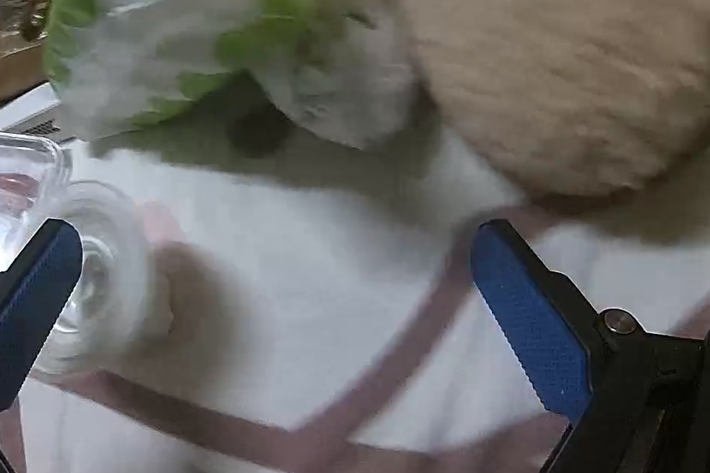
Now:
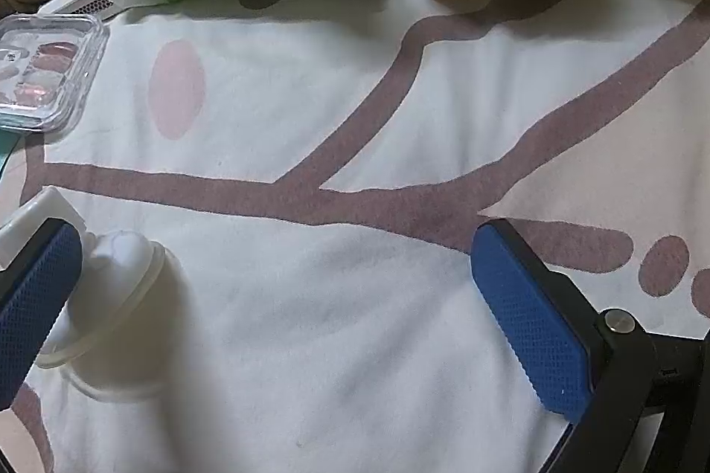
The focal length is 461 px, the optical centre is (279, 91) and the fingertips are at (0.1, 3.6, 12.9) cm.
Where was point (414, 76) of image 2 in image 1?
[463, 294]
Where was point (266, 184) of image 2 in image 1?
[277, 433]
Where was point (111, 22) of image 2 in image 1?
[71, 146]
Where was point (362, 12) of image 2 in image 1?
[395, 174]
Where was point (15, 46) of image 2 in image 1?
out of view
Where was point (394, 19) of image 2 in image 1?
[439, 196]
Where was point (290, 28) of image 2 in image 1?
[300, 199]
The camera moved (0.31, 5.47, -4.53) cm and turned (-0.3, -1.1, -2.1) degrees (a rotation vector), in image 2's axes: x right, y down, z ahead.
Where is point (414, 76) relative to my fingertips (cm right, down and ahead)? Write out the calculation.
In image 1: (463, 294)
Lens distortion: too large to triangulate
Estimated depth ~ 13.8 cm
Right of the camera ~ 4.2 cm
Down from the camera ~ -0.5 cm
From the fingertips = (right, down, depth) - fingertips = (4.2, -0.5, 13.8) - (0.1, 3.6, 12.9) = (4.1, -4.1, 0.9) cm
Would the fingertips close on that exact spot? no
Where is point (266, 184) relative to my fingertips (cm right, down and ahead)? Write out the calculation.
In image 1: (277, 433)
Lens distortion: too large to triangulate
Estimated depth ~ 13.4 cm
Right of the camera = (x - centre x) * depth / focal length = (266 - 279) * 13.4 / 461 = -0.4 cm
Down from the camera = (y - centre y) * depth / focal length = (184 - 91) * 13.4 / 461 = 2.7 cm
From the fingertips = (right, down, depth) - fingertips = (-0.4, 2.7, 13.4) - (0.1, 3.6, 12.9) = (-0.5, -0.9, 0.5) cm
Would the fingertips close on that exact spot? maybe
